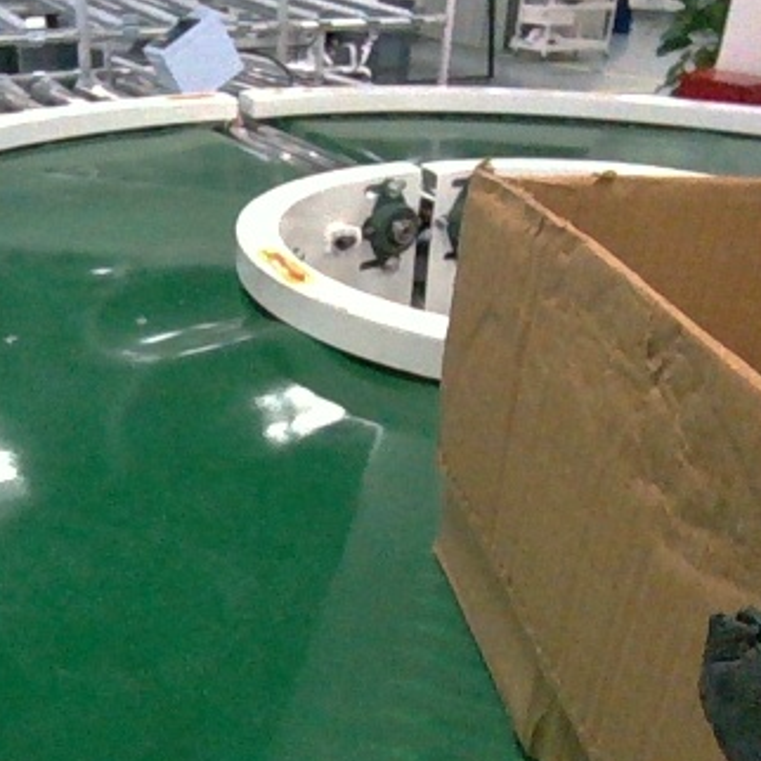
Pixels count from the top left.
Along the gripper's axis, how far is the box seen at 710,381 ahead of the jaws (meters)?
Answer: The along-axis distance from the fingertips to the box seen at 710,381 works out to 0.132 meters.
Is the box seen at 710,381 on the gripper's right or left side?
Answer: For alignment with the box seen at 710,381, the direction of travel is right.
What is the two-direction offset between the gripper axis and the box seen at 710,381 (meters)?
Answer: To line the gripper up with the box seen at 710,381 in its own frame, it should move 0.106 meters right and 0.036 meters down.
